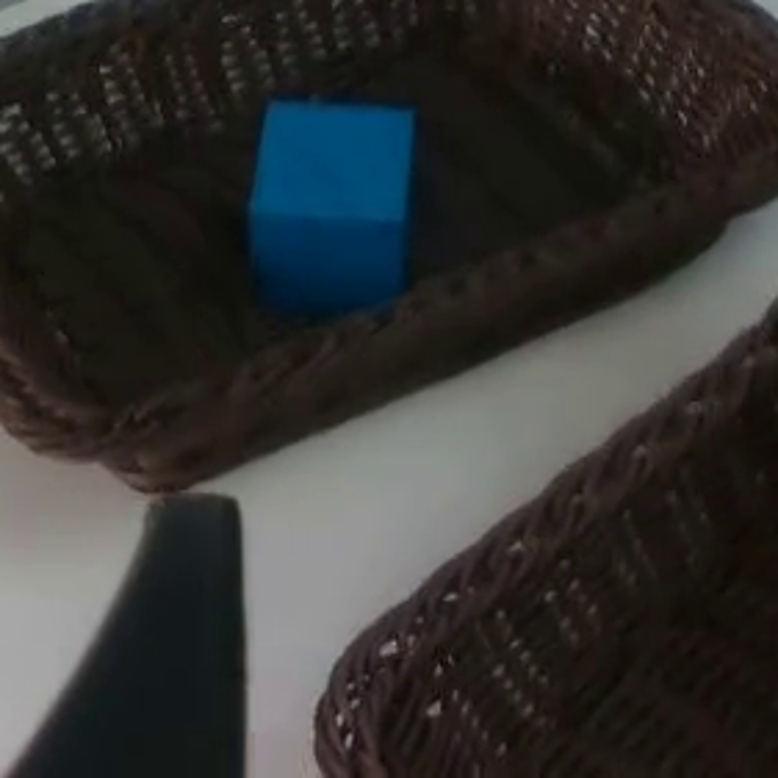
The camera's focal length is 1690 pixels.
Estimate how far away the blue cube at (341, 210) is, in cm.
53.5
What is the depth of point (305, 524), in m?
0.531
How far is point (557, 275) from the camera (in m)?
0.513
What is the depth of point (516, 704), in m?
0.457
